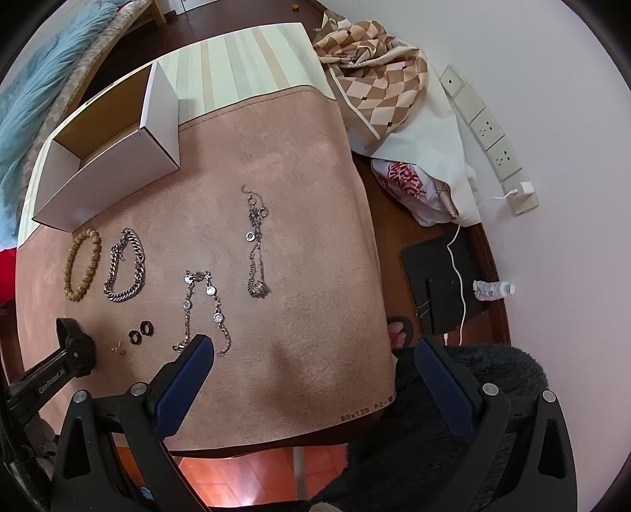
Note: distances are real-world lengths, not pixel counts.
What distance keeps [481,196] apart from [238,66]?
0.640m

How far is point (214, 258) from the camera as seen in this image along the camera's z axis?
18.3 centimetres

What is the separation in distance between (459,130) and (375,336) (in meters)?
0.647

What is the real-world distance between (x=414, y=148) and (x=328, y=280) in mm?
478

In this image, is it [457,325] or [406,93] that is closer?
[406,93]

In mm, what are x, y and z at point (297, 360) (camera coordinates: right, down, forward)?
(-12, 70, 173)

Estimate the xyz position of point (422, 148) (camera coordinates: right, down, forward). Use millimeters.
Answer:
(255, -280, 478)

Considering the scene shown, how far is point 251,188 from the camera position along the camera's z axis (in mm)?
192

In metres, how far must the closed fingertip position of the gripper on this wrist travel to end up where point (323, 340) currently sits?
0.050

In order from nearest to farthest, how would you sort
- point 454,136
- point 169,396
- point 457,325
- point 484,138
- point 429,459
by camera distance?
point 169,396 → point 429,459 → point 484,138 → point 454,136 → point 457,325

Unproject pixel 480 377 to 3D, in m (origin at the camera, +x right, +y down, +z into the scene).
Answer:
(0.134, 0.088, 0.147)

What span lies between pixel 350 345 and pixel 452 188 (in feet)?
1.471

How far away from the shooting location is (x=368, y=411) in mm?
168

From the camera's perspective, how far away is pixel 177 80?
0.214m

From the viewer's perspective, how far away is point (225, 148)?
0.197 m

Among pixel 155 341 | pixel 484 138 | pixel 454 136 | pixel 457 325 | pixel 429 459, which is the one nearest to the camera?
pixel 429 459

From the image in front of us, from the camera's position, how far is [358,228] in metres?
0.191

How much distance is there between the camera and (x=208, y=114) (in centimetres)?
20.4

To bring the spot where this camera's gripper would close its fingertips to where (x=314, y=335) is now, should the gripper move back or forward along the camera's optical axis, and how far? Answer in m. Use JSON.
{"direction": "forward", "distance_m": 0.047}

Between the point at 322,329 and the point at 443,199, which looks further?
the point at 443,199

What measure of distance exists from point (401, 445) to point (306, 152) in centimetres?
26.7

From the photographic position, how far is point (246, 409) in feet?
0.544

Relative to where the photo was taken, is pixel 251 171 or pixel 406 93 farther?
pixel 406 93

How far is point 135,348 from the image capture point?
169 mm

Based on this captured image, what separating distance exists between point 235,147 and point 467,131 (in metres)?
0.614

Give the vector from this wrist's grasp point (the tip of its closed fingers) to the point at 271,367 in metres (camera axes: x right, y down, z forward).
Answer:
(-0.033, 0.039, 0.043)

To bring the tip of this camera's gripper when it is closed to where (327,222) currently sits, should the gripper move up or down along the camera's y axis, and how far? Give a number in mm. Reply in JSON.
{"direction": "up", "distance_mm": 72}
